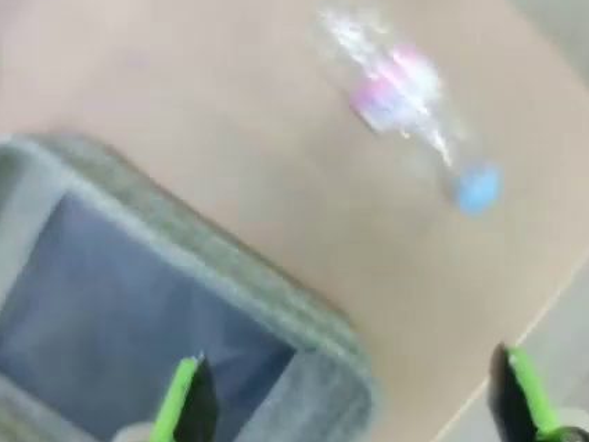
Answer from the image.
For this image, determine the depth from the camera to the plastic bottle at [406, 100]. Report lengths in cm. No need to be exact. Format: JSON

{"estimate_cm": 30}

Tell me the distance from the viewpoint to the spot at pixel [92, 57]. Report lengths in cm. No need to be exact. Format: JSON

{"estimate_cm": 33}

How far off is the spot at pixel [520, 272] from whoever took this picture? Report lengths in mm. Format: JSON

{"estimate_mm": 373}

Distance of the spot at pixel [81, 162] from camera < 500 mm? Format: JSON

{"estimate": true}

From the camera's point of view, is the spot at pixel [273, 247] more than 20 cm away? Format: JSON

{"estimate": true}

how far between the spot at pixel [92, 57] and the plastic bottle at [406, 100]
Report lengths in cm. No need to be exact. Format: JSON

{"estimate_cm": 22}

